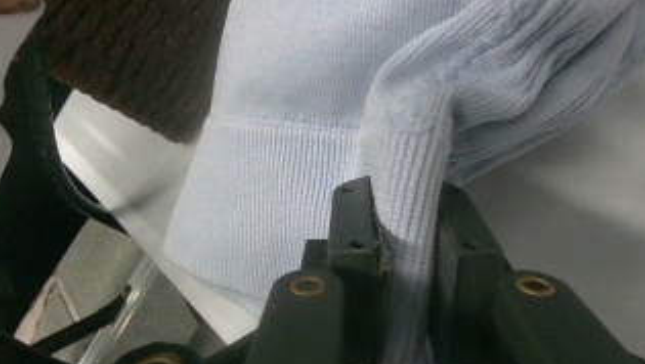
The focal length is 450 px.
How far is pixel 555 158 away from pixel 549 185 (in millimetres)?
11

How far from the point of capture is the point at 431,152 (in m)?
0.090

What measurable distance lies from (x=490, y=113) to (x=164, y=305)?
128.7cm

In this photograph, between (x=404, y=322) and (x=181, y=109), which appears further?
(x=181, y=109)

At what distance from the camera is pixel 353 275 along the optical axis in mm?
78

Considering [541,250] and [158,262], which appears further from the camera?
[158,262]

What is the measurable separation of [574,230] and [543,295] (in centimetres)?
11.1

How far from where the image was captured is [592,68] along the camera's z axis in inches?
3.86

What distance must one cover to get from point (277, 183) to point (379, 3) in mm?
54

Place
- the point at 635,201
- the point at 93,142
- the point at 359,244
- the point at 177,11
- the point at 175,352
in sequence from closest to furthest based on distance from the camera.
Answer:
the point at 175,352 < the point at 359,244 < the point at 635,201 < the point at 177,11 < the point at 93,142

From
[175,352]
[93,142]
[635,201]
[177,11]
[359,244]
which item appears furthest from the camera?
[93,142]

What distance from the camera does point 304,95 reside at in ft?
0.405

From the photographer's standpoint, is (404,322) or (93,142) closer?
(404,322)

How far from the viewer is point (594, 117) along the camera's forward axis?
0.553ft

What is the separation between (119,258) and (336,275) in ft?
4.960

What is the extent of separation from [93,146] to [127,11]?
187 millimetres

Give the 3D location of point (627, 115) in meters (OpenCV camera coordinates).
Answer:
(0.116, -0.025, 0.162)

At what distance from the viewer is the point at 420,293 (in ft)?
0.278

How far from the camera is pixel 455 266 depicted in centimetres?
7.4

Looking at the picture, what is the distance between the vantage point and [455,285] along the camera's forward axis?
75 mm

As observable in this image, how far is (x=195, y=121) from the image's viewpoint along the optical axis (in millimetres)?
318

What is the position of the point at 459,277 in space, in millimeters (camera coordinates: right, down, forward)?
(23, 16, 74)

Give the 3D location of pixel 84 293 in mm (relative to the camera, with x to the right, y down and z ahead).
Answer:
(-766, 363, 1471)
